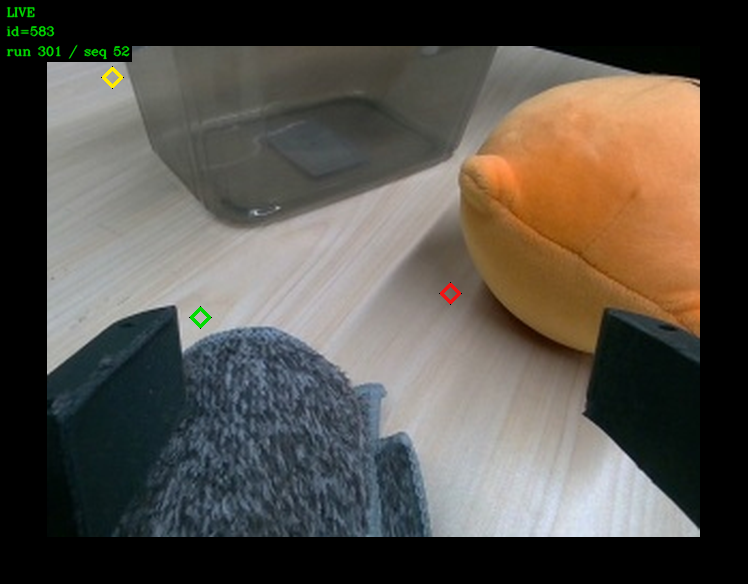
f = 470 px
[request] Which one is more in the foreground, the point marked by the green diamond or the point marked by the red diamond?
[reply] The point marked by the green diamond
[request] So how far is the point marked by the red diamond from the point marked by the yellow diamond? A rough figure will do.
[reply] About 0.35 meters
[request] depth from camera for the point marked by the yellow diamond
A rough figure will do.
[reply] About 0.39 meters
